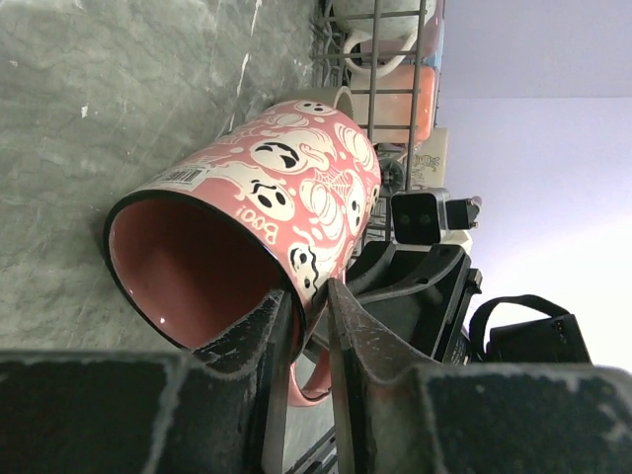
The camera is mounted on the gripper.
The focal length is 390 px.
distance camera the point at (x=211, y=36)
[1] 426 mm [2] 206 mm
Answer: [2] 206 mm
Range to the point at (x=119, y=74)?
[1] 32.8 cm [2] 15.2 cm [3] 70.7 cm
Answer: [2] 15.2 cm
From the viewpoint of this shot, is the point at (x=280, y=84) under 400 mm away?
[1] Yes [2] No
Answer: [1] Yes
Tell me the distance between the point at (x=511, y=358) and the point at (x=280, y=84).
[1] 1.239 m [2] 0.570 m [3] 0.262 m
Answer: [3] 0.262 m
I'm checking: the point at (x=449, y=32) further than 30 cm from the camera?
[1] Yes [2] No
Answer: [1] Yes
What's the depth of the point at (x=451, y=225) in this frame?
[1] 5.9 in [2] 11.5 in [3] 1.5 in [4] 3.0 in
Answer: [2] 11.5 in
